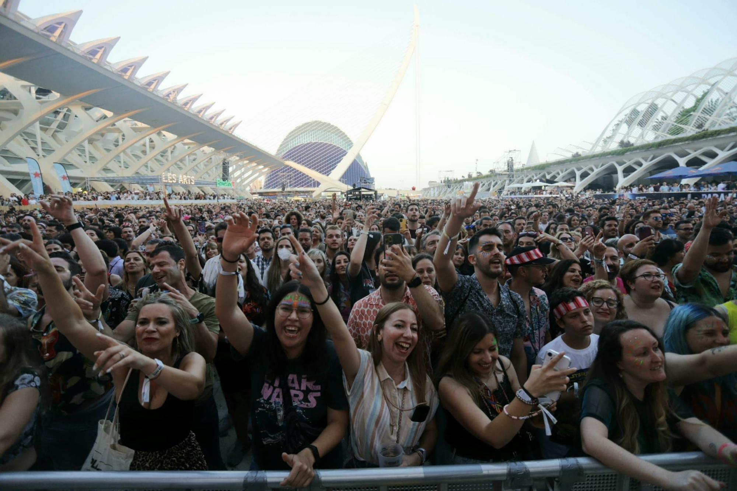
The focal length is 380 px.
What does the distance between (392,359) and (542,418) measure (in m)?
0.77

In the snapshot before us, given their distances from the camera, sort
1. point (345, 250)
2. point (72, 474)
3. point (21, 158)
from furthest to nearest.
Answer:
point (21, 158), point (345, 250), point (72, 474)

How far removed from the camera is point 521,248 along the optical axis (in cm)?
298

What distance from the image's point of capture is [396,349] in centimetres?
190

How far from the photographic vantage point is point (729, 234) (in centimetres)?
326

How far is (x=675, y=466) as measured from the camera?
151cm

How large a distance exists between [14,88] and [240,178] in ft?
131

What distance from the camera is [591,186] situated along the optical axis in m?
51.9

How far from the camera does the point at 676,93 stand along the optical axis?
5434 cm

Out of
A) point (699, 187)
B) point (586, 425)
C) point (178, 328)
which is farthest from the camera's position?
point (699, 187)

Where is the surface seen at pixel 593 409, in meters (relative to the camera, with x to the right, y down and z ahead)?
(0.99, 0.72, 1.68)

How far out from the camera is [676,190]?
2112 centimetres

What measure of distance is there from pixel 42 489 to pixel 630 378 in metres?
2.44

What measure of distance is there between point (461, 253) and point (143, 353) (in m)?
3.34

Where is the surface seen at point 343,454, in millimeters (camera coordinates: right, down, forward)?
(-140, 1164, 2125)

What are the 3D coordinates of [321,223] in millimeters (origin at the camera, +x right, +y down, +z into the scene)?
(-1129, -544, 9250)

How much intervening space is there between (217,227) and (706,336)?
5.25m

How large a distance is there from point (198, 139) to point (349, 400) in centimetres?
4502

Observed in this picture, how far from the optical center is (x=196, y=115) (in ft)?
110

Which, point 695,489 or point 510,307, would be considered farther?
point 510,307

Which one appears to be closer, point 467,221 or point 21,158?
point 467,221

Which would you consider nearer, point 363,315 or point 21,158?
point 363,315

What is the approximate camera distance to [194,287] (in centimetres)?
380
